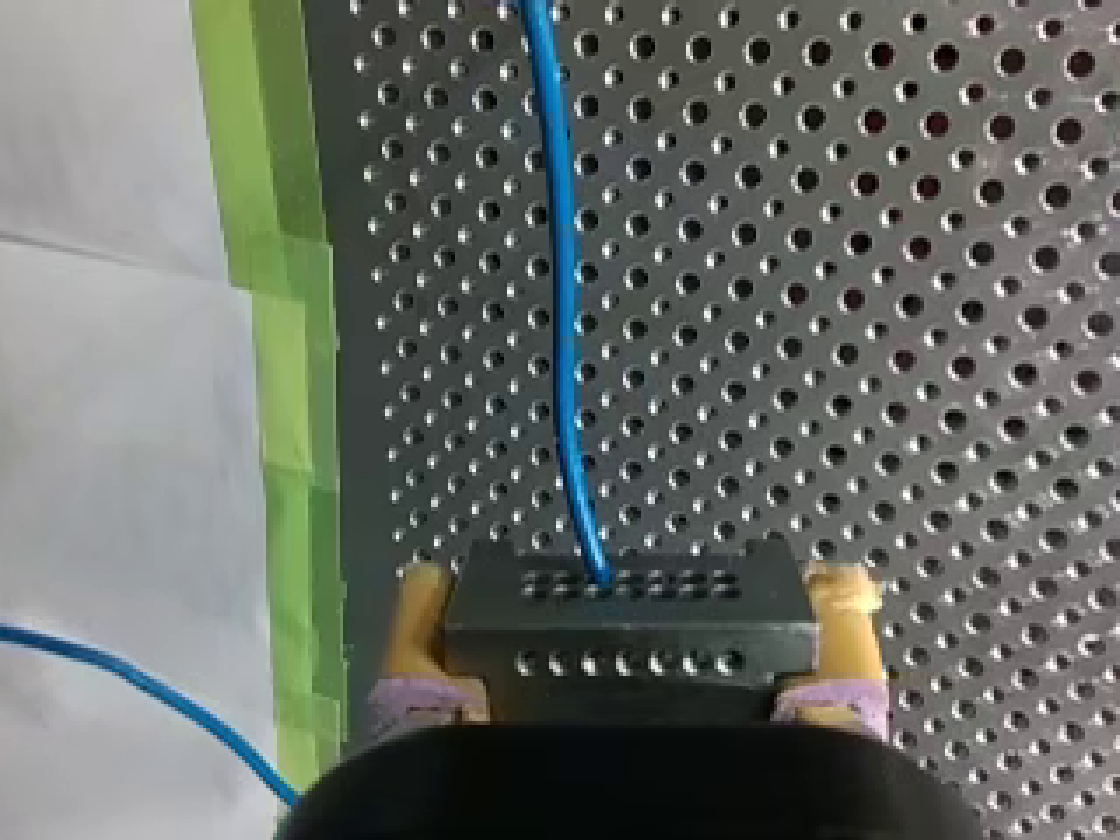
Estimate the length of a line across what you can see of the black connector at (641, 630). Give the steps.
Physical span ≈ 3.8 cm
Endpoints: (442, 633), (813, 629)
Apparent span = √((813 - 442)² + (633 - 629)²) = 371 px
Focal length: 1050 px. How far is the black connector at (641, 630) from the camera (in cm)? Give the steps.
Distance from the camera = focal length · physical span / apparent span = 1050 · 3.8 / 371 = 10.8 cm
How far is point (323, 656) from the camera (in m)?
0.507
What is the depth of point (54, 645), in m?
0.579
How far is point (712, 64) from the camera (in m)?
0.348
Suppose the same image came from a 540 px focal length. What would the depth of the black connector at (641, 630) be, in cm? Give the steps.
Distance from the camera = focal length · physical span / apparent span = 540 · 3.8 / 371 = 5.5 cm
